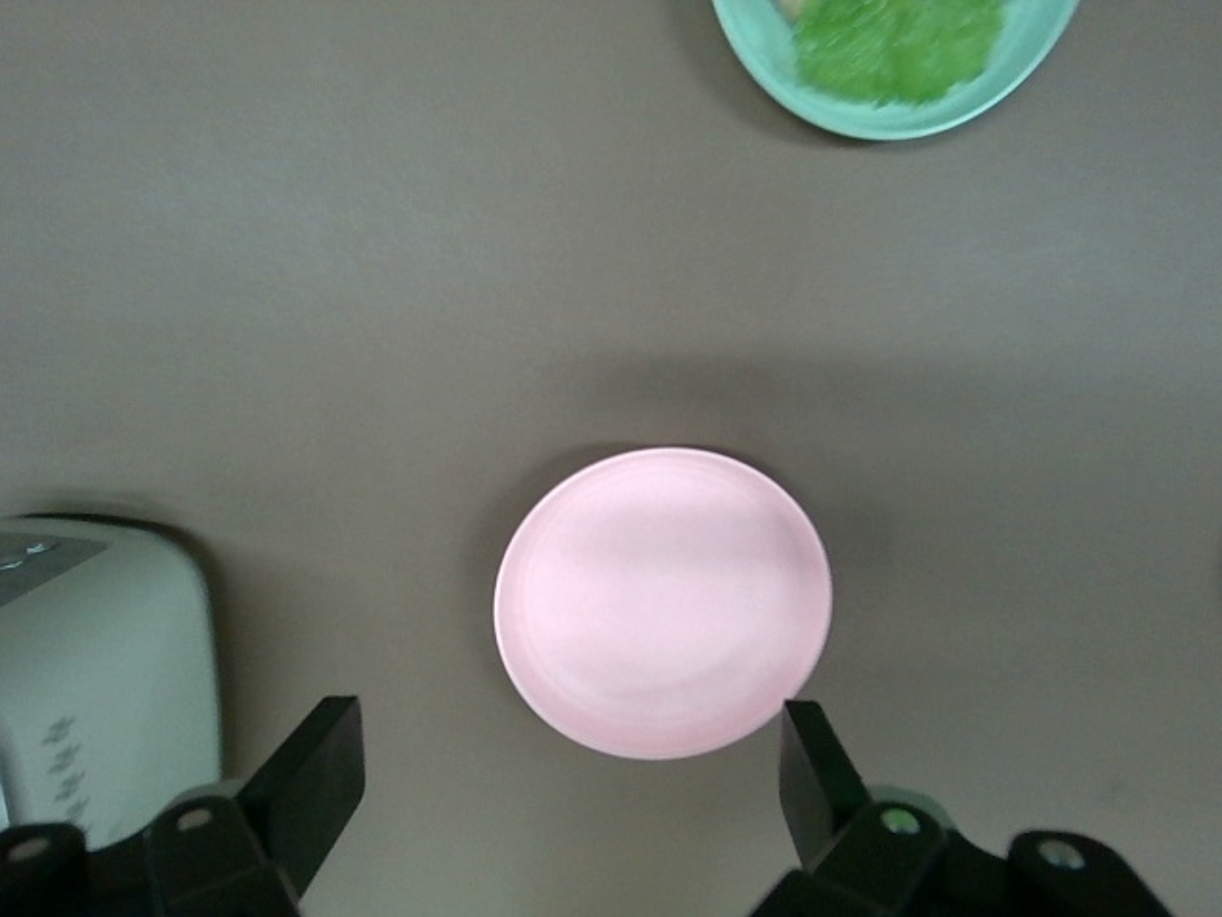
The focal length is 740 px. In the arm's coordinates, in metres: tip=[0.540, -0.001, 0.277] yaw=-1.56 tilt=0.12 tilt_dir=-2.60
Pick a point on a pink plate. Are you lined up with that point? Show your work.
Pink plate: pixel (663, 583)
Going straight down, the gripper lands at: (570, 487)
Gap right in the picture ≈ 0.054 m
Gap up in the picture ≈ -0.065 m
Picture right, in the arm's axes = (cos(yaw), sin(yaw)) = (cos(-1.56), sin(-1.56)) = (0.011, -1.000)
Picture up, in the arm's axes = (-sin(yaw), cos(yaw)) = (1.000, 0.011)
Move = gap right * picture right + gap up * picture up = 0.054 * (0.011, -1.000) + (-0.065) * (1.000, 0.011) = (-0.064, -0.055) m
Goal = tip + move = (0.540, -0.001) + (-0.064, -0.055) = (0.476, -0.056) m
Length of the move = sqrt((-0.064)^2 + (-0.055)^2) = 0.084 m
Lined up (within 0.02 m)? 0.084 >= 0.02, so no
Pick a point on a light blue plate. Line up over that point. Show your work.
Light blue plate: pixel (757, 29)
Going straight down, the gripper lands at: (570, 487)
Gap right in the picture ≈ 0.103 m
Gap up in the picture ≈ 0.240 m
Picture right, in the arm's axes = (cos(yaw), sin(yaw)) = (cos(-1.56), sin(-1.56)) = (0.011, -1.000)
Picture up, in the arm's axes = (-sin(yaw), cos(yaw)) = (1.000, 0.011)
Move = gap right * picture right + gap up * picture up = 0.103 * (0.011, -1.000) + 0.240 * (1.000, 0.011) = (0.241, -0.100) m
Goal = tip + move = (0.540, -0.001) + (0.241, -0.100) = (0.781, -0.101) m
Length of the move = sqrt(0.241^2 + (-0.100)^2) = 0.261 m
Lined up already (within 0.02 m)? 0.261 >= 0.02, so no
